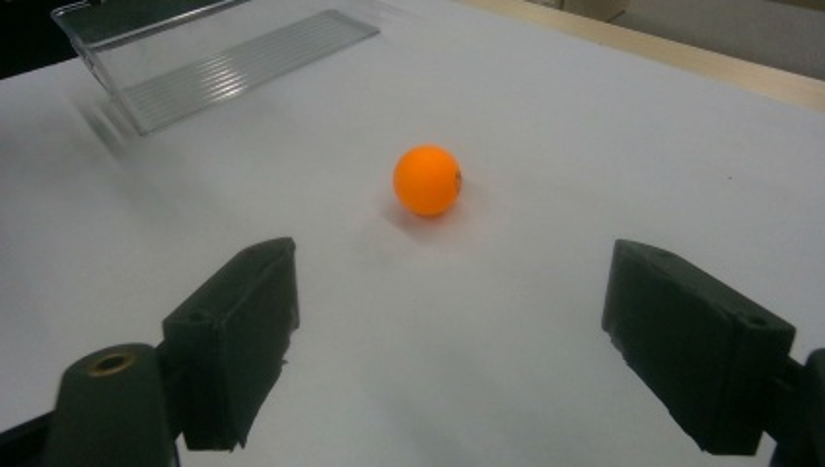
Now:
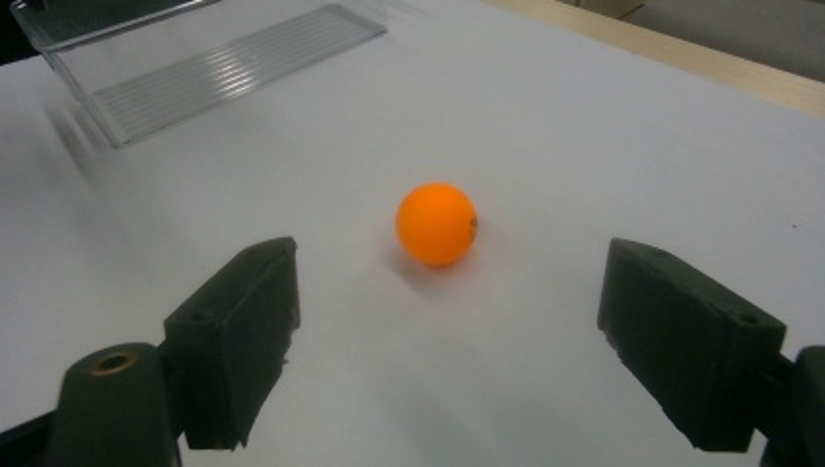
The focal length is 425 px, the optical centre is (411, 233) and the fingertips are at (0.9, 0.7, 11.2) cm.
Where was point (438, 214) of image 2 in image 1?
[429, 170]
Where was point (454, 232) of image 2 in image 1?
[442, 185]
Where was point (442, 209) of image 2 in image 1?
[432, 165]
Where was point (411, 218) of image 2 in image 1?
[406, 174]
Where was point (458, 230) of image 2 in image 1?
[445, 183]
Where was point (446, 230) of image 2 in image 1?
[435, 183]
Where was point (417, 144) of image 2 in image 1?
[410, 124]
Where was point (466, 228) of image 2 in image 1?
[452, 181]
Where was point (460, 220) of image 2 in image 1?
[447, 175]
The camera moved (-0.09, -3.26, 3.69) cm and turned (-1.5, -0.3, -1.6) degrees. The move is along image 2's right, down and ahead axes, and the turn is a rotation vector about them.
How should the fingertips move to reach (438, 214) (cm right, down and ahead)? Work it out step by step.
Same point in image 1: (429, 170)
Lens distortion: small
With the camera's turn undone = (429, 170) rotated by (1.5, 0.3, 1.6) degrees = (433, 159)
Shift in y = 159 − 214 = -55 px
Pixels from centre = 159 − 233 = -74 px
Depth = (focal length × move down − pixels from centre × move ahead) ÷ shift = (425 × (-3.26) − (-74) × 3.69) ÷ (-55) = (-1385.5 − (-273.06)) ÷ (-55) = -1112.44 ÷ (-55) = 20.2 cm
Right of the camera = (x − centre x) × depth ÷ focal length = (438 − 411) × 20.2 ÷ 425 = 1.3 cm
Down from the camera = (y − centre y) × depth ÷ focal length = (214 − 233) × 20.2 ÷ 425 = -0.9 cm
From the fingertips = (right, down, depth) − fingertips = (1.3, -0.9, 20.2) − (0.9, 0.7, 11.2) = (0.4, -1.6, 9.0) cm
Between the fingers? no
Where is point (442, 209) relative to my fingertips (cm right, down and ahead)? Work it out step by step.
Same point in image 1: (432, 165)
Lens distortion: small
With the camera's turn undone = (432, 165) rotated by (1.5, 0.3, 1.6) degrees = (436, 154)
Shift in y = 154 − 209 = -55 px
Pixels from centre = 154 − 233 = -79 px
Depth = (focal length × move down − pixels from centre × move ahead) ÷ shift = (425 × (-3.26) − (-79) × 3.69) ÷ (-55) = (-1385.5 − (-291.51)) ÷ (-55) = -1093.99 ÷ (-55) = 19.9 cm
Right of the camera = (x − centre x) × depth ÷ focal length = (442 − 411) × 19.9 ÷ 425 = 1.5 cm
Down from the camera = (y − centre y) × depth ÷ focal length = (209 − 233) × 19.9 ÷ 425 = -1.1 cm
From the fingertips = (right, down, depth) − fingertips = (1.5, -1.1, 19.9) − (0.9, 0.7, 11.2) = (0.6, -1.8, 8.7) cm
Between the fingers? no
